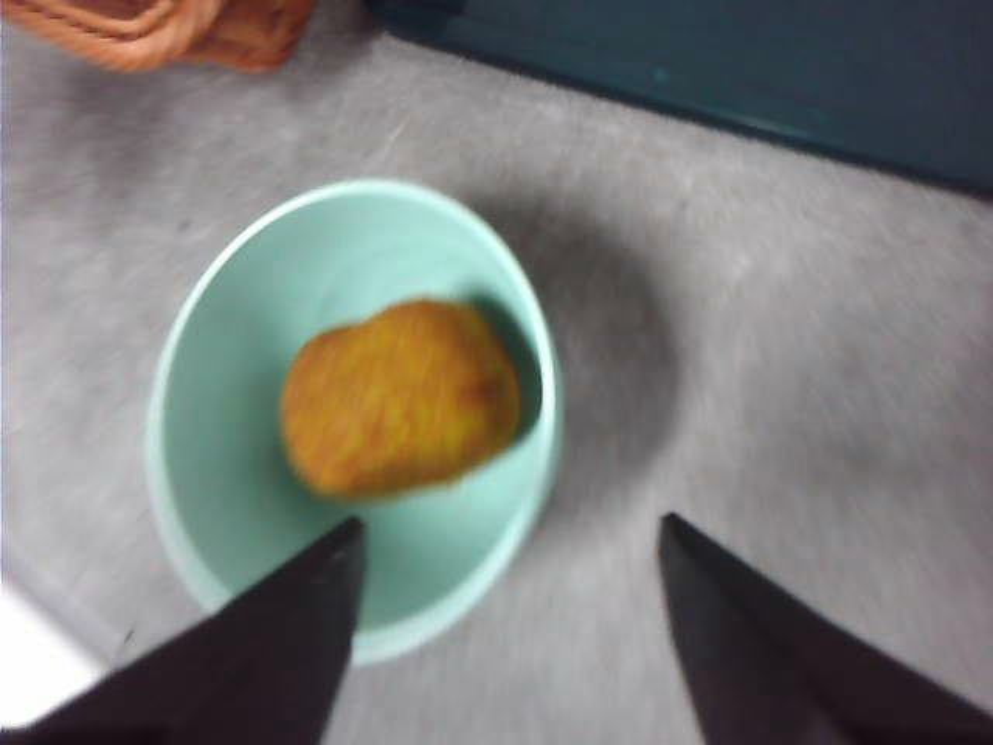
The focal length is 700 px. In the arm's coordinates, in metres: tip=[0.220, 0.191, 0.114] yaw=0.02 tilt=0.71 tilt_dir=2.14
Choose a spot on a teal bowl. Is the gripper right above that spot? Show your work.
Teal bowl: at (349, 249)
Where the gripper would land: (635, 535)
Offset right in the picture ≈ -0.073 m
Offset up in the picture ≈ 0.083 m
Picture right, in the arm's axes = (cos(yaw), sin(yaw)) = (cos(0.02), sin(0.02)) = (1.000, 0.020)
Picture up, in the arm's axes = (-sin(yaw), cos(yaw)) = (-0.020, 1.000)
Move = offset right * picture right + offset up * picture up = -0.073 * (1.000, 0.020) + 0.083 * (-0.020, 1.000) = (-0.075, 0.082) m
Target = tip + move = (0.220, 0.191) + (-0.075, 0.082) = (0.145, 0.273) m
Length of the move = sqrt((-0.075)^2 + 0.082^2) = 0.111 m
Lined up (within 0.02 m)? 0.111 >= 0.02, so no
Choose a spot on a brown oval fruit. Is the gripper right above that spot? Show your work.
Brown oval fruit: at (401, 399)
Where the gripper would land: (635, 535)
Offset right in the picture ≈ -0.048 m
Offset up in the picture ≈ 0.034 m
Picture right, in the arm's axes = (cos(yaw), sin(yaw)) = (cos(0.02), sin(0.02)) = (1.000, 0.020)
Picture up, in the arm's axes = (-sin(yaw), cos(yaw)) = (-0.020, 1.000)
Move = offset right * picture right + offset up * picture up = -0.048 * (1.000, 0.020) + 0.034 * (-0.020, 1.000) = (-0.049, 0.033) m
Target = tip + move = (0.220, 0.191) + (-0.049, 0.033) = (0.171, 0.224) m
Length of the move = sqrt((-0.049)^2 + 0.033^2) = 0.059 m
Lined up (within 0.02 m)? 0.059 >= 0.02, so no
